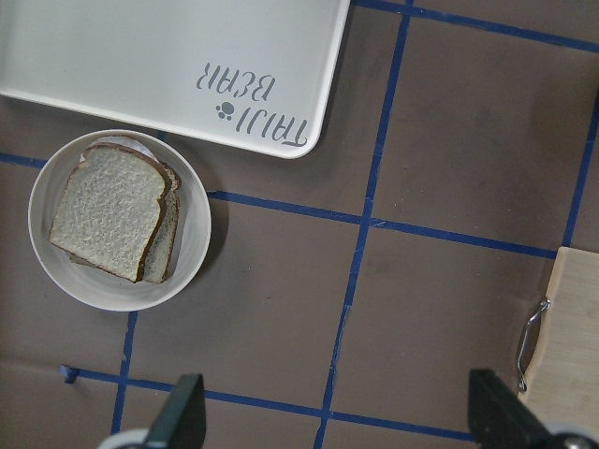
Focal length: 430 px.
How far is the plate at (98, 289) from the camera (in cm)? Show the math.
Physical span ≈ 19.9 cm
Opposite edges: (28, 220), (211, 220)
Span in pixels = 211 − 28 = 183 px
Depth = focal length × physical span ÷ span in pixels = 430 × 19.9 ÷ 183 = 46.8 cm
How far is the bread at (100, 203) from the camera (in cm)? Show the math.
Physical span ≈ 10.5 cm
Opposite edges: (64, 190), (160, 225)
Span in pixels = √((160 − 64)² + (225 − 190)²) = 102 px
Depth = focal length × physical span ÷ span in pixels = 430 × 10.5 ÷ 102 = 44.3 cm
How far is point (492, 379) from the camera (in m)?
0.135
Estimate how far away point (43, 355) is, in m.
0.510
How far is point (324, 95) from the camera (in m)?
0.474
